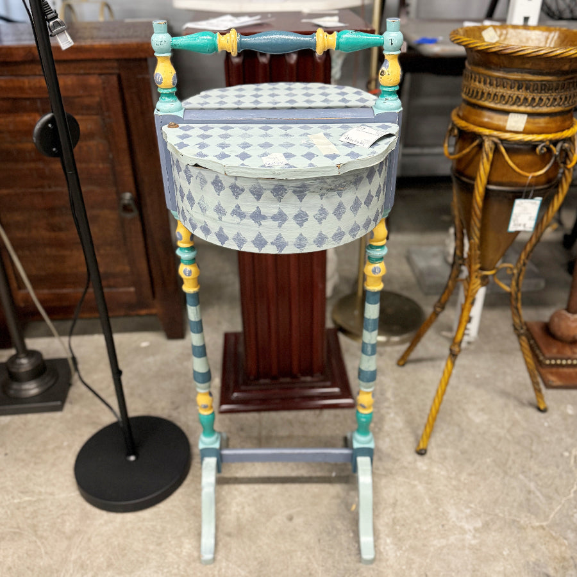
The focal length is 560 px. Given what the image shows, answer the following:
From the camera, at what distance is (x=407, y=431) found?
1.78 metres

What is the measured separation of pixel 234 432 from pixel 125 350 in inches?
24.9

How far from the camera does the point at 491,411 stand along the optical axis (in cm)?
186

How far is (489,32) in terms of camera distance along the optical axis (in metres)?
1.58

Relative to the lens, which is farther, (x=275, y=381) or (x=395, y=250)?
(x=395, y=250)

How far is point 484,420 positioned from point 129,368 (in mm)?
1265

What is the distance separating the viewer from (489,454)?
1.70 meters

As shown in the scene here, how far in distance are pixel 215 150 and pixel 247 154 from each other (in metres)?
0.06

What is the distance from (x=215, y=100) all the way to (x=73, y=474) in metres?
1.16

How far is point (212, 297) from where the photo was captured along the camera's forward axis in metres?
2.47

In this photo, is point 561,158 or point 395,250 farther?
point 395,250

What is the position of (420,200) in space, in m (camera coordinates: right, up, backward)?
(0.80, 0.53, -3.37)

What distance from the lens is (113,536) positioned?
148cm

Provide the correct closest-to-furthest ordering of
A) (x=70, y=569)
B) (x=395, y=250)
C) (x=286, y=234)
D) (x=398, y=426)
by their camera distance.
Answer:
(x=286, y=234)
(x=70, y=569)
(x=398, y=426)
(x=395, y=250)

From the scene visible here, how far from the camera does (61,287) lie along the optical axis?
2.07 meters

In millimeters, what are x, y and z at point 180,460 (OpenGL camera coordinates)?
(-320, -509, -1646)

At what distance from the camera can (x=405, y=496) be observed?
1575 millimetres

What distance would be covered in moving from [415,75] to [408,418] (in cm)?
224

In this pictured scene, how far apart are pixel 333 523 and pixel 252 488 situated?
10.0 inches

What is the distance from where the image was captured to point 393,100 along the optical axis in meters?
1.10

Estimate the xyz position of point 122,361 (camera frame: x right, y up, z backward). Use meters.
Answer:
(-0.63, -0.28, -2.11)

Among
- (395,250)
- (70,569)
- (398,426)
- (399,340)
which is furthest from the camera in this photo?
(395,250)

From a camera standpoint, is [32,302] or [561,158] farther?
[32,302]
